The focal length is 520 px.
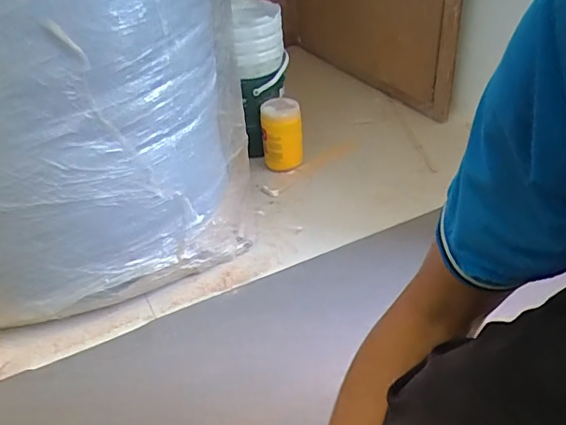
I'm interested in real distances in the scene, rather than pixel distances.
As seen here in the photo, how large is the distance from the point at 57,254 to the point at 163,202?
0.166 meters

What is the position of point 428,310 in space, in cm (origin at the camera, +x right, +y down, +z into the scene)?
(12.2, 8.2, 43.9)

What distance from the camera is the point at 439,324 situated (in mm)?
433

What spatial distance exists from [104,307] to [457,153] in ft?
2.886

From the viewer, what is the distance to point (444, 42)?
1.233 metres

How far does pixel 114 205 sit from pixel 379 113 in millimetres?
882

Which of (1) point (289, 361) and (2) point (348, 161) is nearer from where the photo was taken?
(1) point (289, 361)

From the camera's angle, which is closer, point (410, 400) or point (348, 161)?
point (410, 400)

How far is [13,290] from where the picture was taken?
31.04 inches

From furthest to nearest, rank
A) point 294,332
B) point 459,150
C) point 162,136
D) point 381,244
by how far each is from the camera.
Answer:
point 459,150 > point 381,244 > point 294,332 > point 162,136

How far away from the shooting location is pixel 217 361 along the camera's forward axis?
79.1 centimetres

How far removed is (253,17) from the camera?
3.622 ft

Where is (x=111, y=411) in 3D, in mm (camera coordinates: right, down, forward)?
(-234, 272, 715)

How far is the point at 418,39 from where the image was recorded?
1430 millimetres

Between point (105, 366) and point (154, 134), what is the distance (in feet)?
1.224

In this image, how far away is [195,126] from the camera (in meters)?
0.811

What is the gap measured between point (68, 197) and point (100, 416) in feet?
0.984

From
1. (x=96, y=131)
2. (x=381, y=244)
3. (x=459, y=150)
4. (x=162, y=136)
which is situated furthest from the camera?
(x=459, y=150)

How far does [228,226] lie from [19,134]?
1.396ft

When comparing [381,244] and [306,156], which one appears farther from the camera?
[306,156]

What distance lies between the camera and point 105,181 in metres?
0.717

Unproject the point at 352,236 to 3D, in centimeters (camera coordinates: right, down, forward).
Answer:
(13.8, 4.8, 104.7)

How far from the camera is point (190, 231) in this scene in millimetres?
885
